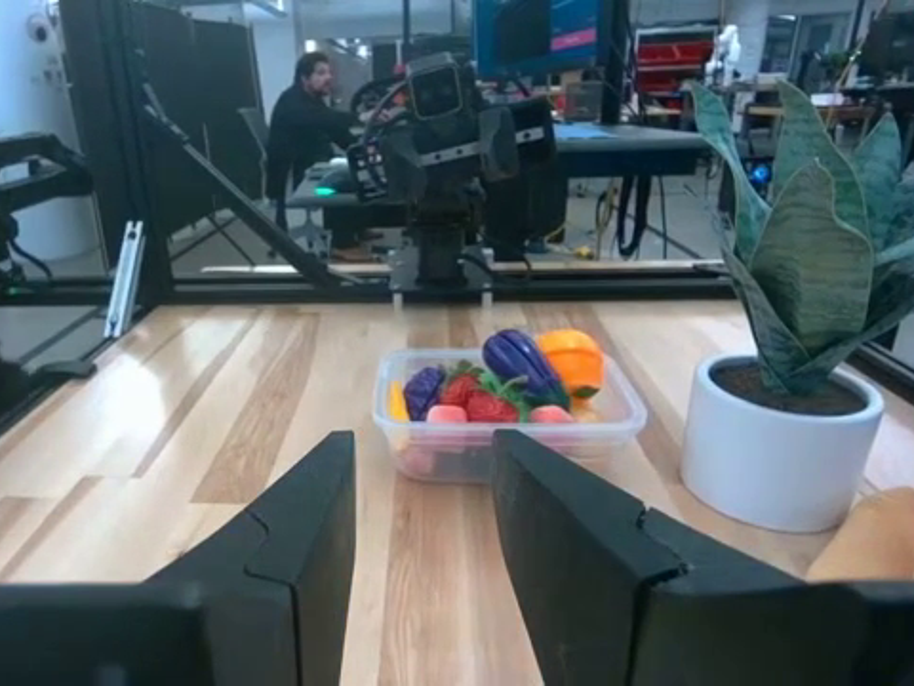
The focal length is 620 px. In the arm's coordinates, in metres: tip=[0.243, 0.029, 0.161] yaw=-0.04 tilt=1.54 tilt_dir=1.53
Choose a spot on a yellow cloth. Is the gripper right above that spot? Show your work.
Yellow cloth: pixel (899, 544)
Where the gripper would land: below the picture
Error right in the picture ≈ 0.266 m
Error up in the picture ≈ 0.162 m
Picture right, in the arm's axes = (cos(yaw), sin(yaw)) = (cos(-0.04), sin(-0.04)) = (0.999, -0.040)
Picture up, in the arm's axes = (-sin(yaw), cos(yaw)) = (0.040, 0.999)
Move = error right × picture right + error up × picture up = 0.266 × (0.999, -0.040) + 0.162 × (0.040, 0.999) = (0.272, 0.151) m
Goal = tip + move = (0.243, 0.029) + (0.272, 0.151) = (0.515, 0.180) m
Length of the move = √(0.272² + 0.151²) = 0.311 m
Lined up (within 0.02 m)? 0.311 ≥ 0.02, so no
